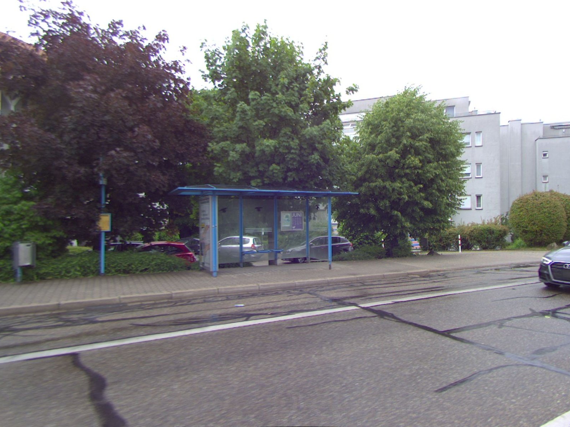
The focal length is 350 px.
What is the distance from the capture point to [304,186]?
12179 millimetres

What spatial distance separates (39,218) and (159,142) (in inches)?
149

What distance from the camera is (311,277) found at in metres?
9.32

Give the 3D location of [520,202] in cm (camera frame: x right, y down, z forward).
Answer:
(1436, -65, 2066)

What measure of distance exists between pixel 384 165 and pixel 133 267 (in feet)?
33.2

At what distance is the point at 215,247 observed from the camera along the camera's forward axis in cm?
978

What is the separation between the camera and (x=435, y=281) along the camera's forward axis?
864 centimetres

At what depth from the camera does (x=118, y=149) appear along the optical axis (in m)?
8.50

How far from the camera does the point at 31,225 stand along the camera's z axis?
9.13 metres

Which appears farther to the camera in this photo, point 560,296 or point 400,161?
point 400,161

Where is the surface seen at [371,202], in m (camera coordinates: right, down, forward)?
(3.78, -0.46, 15.02)

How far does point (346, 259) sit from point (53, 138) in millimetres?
9463

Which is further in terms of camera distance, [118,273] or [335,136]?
[335,136]

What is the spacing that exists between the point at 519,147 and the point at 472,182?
644 inches

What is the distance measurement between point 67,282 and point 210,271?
3323mm

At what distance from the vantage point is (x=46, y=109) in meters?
9.81

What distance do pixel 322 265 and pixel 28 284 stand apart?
7677mm

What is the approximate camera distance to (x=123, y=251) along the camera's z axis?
34.4 feet

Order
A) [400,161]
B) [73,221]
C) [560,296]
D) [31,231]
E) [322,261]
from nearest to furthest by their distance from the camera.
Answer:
[560,296], [31,231], [73,221], [322,261], [400,161]

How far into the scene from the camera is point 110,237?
11.1 m

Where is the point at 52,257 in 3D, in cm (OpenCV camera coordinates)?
(-608, 112, 952)

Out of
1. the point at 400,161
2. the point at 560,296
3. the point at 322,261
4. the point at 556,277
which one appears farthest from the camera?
the point at 400,161

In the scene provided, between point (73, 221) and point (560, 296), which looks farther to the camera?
point (73, 221)
